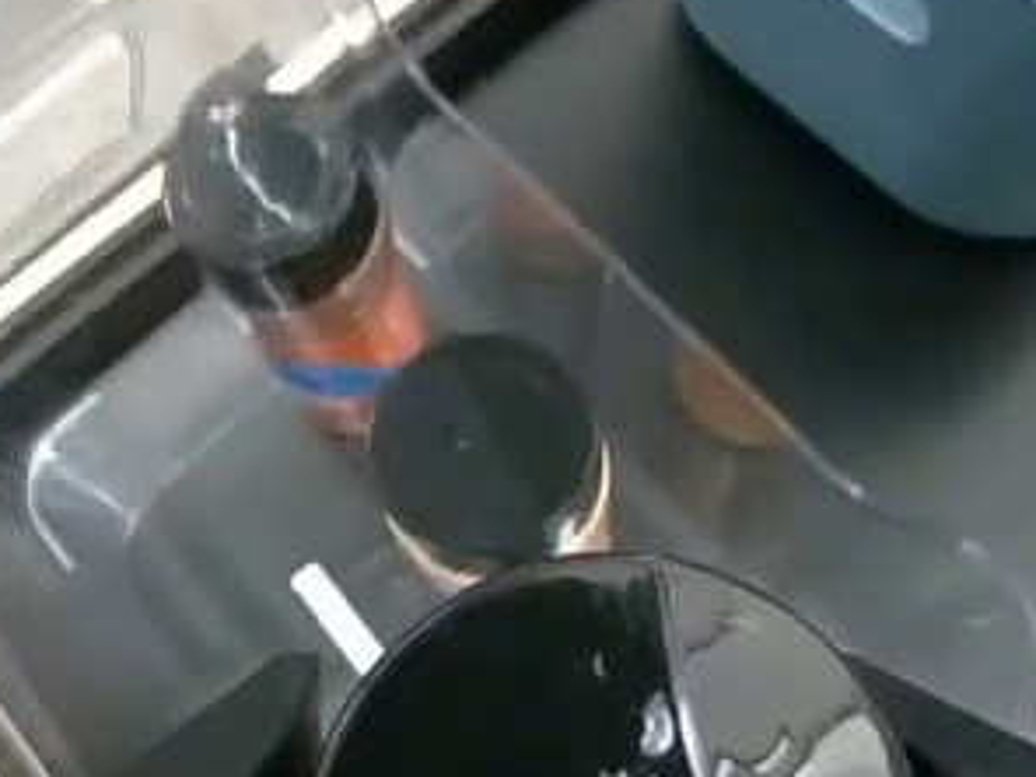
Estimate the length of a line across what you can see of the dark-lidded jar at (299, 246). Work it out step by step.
True span ≈ 4.1 cm
Edges: (227, 299), (377, 190)
Span in pixels = √((377 - 227)² + (299 - 190)²) = 185 px
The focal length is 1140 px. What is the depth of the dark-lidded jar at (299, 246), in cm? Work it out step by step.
Distance = focal length · true span / span in pixels = 1140 · 4.1 / 185 = 25.3 cm
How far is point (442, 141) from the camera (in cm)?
36.2
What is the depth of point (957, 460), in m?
0.315
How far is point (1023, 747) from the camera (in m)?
0.084
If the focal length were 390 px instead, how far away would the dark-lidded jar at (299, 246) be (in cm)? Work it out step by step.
Distance = focal length · true span / span in pixels = 390 · 4.1 / 185 = 8.6 cm
